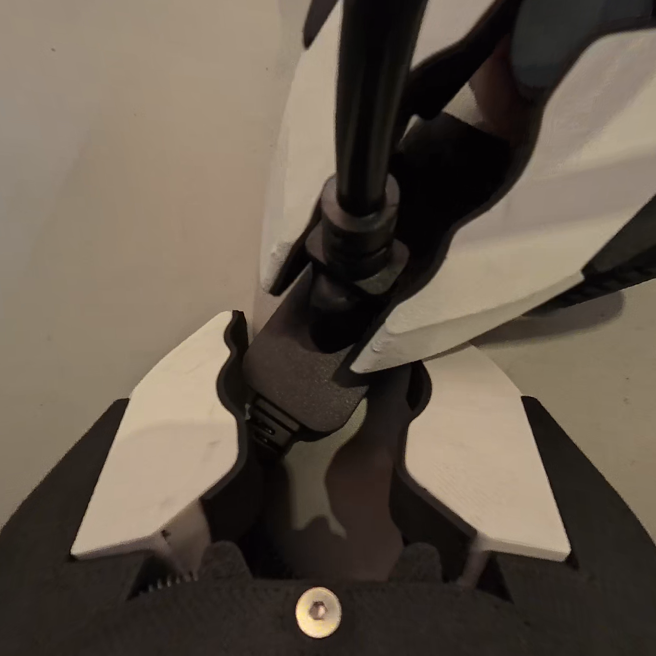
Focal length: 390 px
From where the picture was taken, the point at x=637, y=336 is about 14.5 cm away.
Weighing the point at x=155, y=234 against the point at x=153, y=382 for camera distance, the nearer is the point at x=153, y=382.
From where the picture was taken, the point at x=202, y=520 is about 6.5 cm away.
